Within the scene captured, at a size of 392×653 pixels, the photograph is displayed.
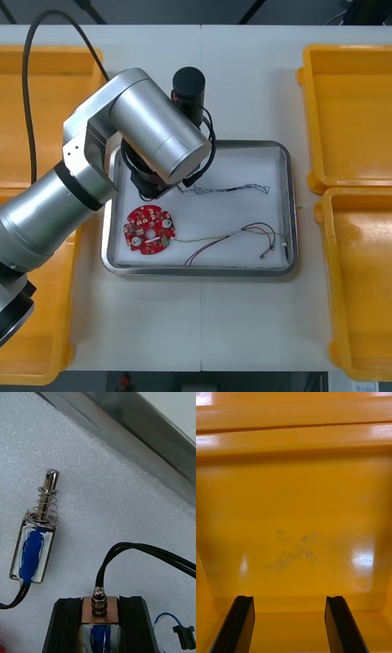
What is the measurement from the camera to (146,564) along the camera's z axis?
133 mm

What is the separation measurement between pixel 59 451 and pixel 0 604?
86 millimetres

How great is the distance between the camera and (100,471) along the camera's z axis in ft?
0.367

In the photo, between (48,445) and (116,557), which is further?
(116,557)

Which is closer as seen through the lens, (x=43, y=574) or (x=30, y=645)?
(x=43, y=574)

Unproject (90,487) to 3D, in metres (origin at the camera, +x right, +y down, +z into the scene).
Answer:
(-0.003, -0.017, 0.114)

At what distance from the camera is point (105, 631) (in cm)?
9.5

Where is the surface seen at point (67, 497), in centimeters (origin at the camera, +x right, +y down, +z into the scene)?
(-1.5, -1.2, 11.5)

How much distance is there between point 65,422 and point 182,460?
0.054 meters

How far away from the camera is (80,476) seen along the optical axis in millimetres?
112

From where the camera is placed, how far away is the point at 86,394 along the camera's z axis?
0.075m

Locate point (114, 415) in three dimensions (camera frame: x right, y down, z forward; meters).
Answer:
(0.006, -0.037, 0.078)

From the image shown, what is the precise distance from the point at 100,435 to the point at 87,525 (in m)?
0.045

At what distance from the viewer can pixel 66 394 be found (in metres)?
0.084

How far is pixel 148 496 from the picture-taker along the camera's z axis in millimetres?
118

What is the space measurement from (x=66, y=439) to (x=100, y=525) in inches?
1.81

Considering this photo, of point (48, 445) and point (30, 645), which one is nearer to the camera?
point (48, 445)

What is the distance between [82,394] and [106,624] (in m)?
0.085

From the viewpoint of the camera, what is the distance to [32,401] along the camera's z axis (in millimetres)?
98

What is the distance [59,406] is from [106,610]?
0.088 m

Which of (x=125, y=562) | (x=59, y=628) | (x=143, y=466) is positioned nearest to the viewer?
(x=59, y=628)

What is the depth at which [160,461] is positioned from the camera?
0.089 m

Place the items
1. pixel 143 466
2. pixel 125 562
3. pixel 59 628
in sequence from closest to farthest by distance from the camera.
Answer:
pixel 59 628 < pixel 143 466 < pixel 125 562
